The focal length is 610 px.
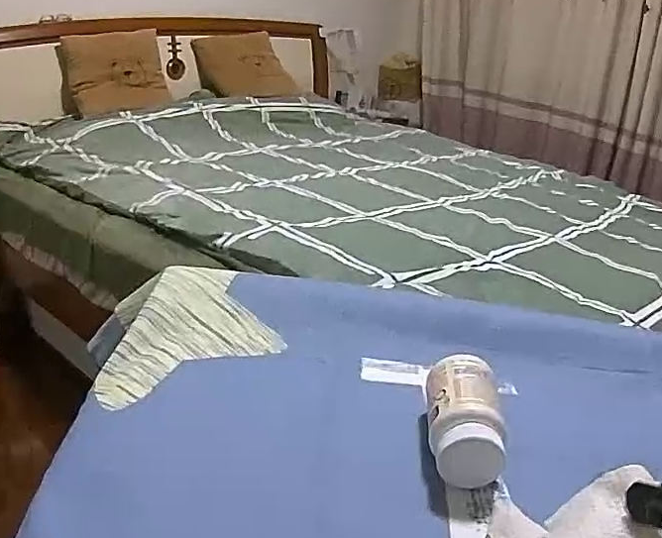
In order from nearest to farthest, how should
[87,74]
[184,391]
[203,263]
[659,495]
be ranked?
[659,495]
[184,391]
[203,263]
[87,74]

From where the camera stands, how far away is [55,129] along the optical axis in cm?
195.8

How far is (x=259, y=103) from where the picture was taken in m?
2.463

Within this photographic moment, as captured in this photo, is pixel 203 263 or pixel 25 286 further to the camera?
pixel 25 286

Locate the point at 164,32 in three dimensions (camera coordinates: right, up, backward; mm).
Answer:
(-701, 1037, -2414)

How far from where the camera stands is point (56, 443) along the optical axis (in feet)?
4.625

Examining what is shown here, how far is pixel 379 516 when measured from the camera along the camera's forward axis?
309mm

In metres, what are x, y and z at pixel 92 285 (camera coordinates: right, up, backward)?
(-0.574, -0.024, -1.403)

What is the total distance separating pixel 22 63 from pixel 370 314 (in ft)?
6.689

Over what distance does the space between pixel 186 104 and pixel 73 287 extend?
101.7cm

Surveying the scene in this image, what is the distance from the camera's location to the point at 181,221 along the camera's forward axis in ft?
4.245

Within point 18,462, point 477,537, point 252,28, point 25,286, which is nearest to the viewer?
point 477,537

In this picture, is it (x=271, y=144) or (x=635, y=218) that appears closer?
(x=635, y=218)

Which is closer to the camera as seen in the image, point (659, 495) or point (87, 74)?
point (659, 495)

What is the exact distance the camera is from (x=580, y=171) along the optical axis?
2.989 metres

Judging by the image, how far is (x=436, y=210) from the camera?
1562 mm

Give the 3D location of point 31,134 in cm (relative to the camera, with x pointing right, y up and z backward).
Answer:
(-103.3, 51.2, -192.6)

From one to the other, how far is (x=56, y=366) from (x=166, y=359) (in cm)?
149.5

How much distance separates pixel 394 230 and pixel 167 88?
4.542 feet

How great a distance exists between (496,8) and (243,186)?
226.9 cm

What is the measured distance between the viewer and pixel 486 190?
185.5 cm

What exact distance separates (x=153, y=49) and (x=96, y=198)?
1.084m

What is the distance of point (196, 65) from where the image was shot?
254.9cm
